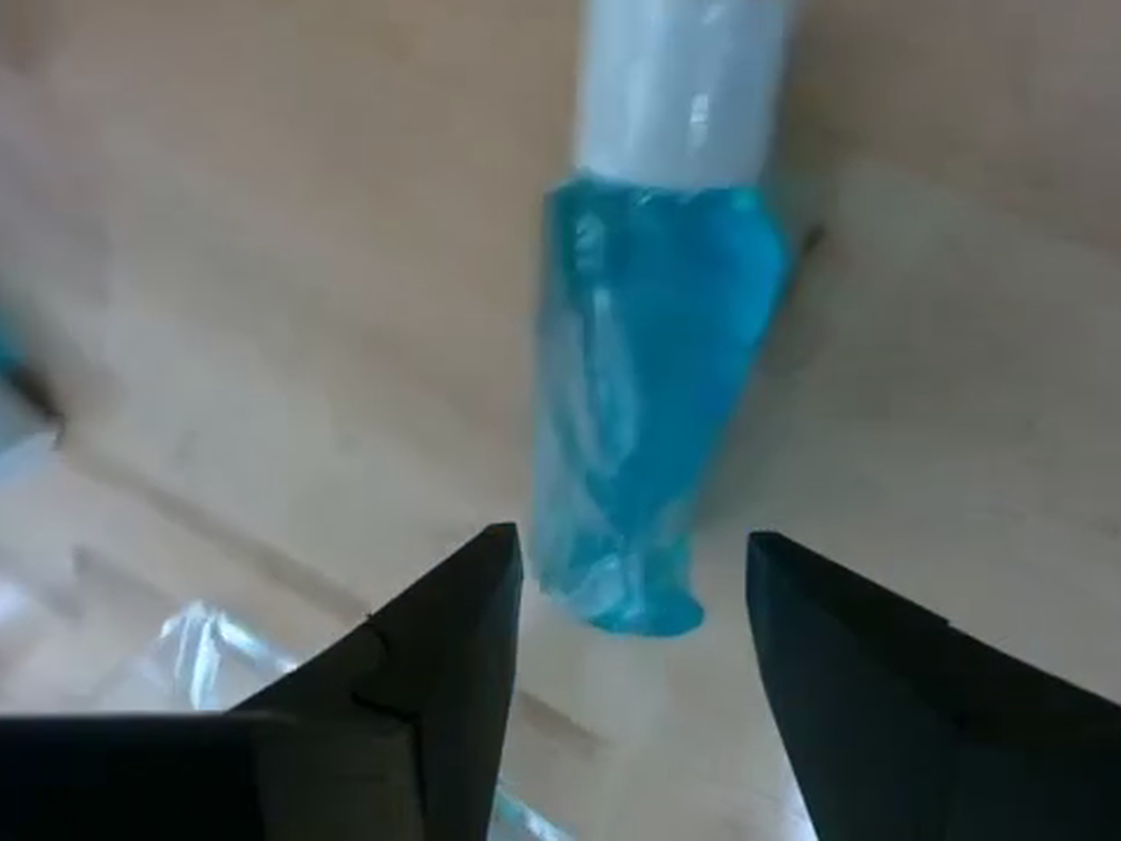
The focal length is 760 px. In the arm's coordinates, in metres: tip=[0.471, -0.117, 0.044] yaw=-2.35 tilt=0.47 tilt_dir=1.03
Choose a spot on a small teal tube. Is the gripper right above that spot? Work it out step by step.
Small teal tube: at (643, 400)
Spot straight below the gripper: (634, 559)
Gap right in the image ≈ 0.001 m
Gap up in the image ≈ 0.026 m
Image right, in the arm's axes = (cos(yaw), sin(yaw)) = (cos(-2.35), sin(-2.35)) = (-0.703, -0.711)
Image up, in the arm's axes = (-sin(yaw), cos(yaw)) = (0.711, -0.703)
Move = gap right · image right + gap up · image up = 0.001 · (-0.703, -0.711) + 0.026 · (0.711, -0.703) = (0.018, -0.019) m
New position = tip + move = (0.471, -0.117) + (0.018, -0.019) = (0.489, -0.136) m
Distance to move = √(0.018² + (-0.019)²) = 0.026 m
Lined up (within 0.02 m)? 0.026 ≥ 0.02, so no
